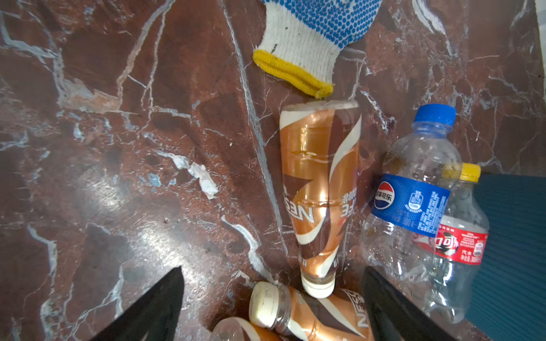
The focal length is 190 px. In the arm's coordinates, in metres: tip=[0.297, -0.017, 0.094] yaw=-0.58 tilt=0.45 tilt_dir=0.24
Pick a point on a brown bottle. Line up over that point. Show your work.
Brown bottle: pixel (320, 189)
Going straight down, the gripper lands at: (240, 215)
Offset right in the image ~ 0.045 m
Offset up in the image ~ 0.033 m
Image right, in the arm's axes = (cos(yaw), sin(yaw)) = (cos(-0.58), sin(-0.58)) = (0.836, -0.548)
Image up, in the arm's axes = (-sin(yaw), cos(yaw)) = (0.548, 0.836)
Move = offset right * image right + offset up * image up = 0.045 * (0.836, -0.548) + 0.033 * (0.548, 0.836) = (0.056, 0.003) m
New position = tip + move = (0.297, -0.017) + (0.056, 0.003) = (0.353, -0.014) m
Distance to move = sqrt(0.056**2 + 0.003**2) = 0.056 m
Lined up before the move (within 0.02 m)? 0.056 >= 0.02, so no
